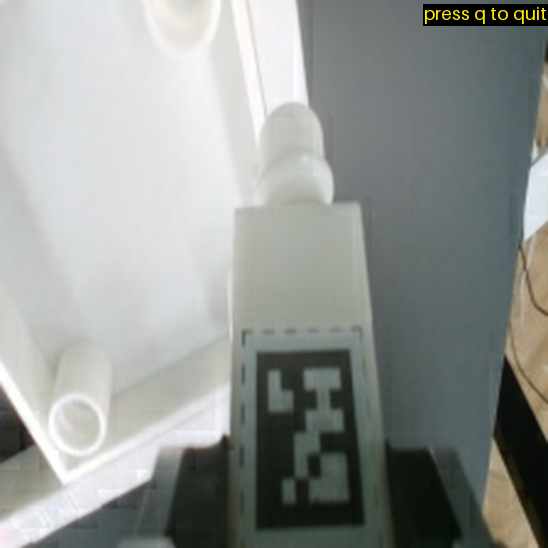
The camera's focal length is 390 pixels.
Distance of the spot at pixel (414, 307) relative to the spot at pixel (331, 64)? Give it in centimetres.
13.5 centimeters
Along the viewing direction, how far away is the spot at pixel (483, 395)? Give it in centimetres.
35.1 centimeters
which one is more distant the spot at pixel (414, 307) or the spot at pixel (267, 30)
the spot at pixel (414, 307)
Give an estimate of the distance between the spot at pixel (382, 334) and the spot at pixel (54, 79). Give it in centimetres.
23.3 centimeters
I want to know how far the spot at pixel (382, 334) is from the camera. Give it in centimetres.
29.8 centimeters
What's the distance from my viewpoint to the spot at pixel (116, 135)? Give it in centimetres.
20.6 centimeters
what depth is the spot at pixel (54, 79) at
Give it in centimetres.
19.2 centimeters
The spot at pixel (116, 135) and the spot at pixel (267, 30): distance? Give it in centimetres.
9.0 centimeters
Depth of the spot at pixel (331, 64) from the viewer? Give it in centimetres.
21.5 centimeters
